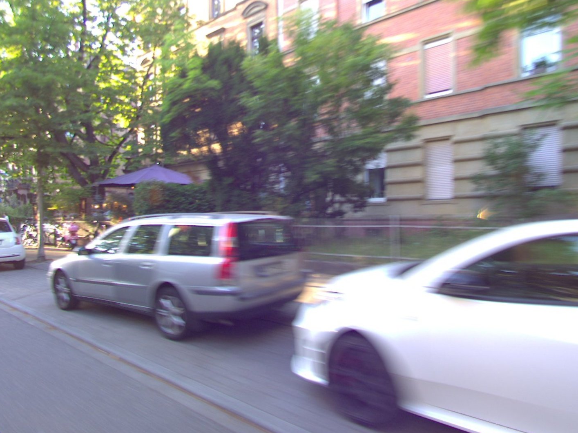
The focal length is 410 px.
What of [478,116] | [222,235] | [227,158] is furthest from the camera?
[478,116]

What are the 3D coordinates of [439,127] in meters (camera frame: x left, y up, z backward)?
(-5.37, 3.09, -14.44)

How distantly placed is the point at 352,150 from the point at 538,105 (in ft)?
17.0

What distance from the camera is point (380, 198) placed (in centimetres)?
1630

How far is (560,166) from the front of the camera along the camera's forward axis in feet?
39.6

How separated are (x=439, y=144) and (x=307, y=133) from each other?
263 inches

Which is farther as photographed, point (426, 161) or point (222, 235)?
point (426, 161)

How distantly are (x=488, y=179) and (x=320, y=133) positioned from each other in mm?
5852

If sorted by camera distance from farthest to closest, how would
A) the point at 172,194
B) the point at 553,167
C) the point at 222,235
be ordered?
the point at 172,194 > the point at 553,167 > the point at 222,235

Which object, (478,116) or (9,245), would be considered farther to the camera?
(478,116)

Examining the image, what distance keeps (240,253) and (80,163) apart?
20306mm

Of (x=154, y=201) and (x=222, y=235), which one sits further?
(x=154, y=201)

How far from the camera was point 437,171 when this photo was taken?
14741mm

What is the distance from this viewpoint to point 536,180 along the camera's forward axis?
12501 mm

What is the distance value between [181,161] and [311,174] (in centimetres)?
1695

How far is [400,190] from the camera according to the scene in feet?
50.9

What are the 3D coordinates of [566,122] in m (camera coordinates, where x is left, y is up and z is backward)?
(-8.07, 2.67, -11.74)

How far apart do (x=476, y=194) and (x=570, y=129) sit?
10.4 ft

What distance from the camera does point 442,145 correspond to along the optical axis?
47.9 feet

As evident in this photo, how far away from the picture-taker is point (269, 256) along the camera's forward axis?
15.8 ft

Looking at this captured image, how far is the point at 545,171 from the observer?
12.3 m

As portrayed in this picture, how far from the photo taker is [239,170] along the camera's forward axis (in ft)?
37.4

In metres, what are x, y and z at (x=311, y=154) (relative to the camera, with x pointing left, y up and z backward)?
(-0.60, 1.55, -10.52)
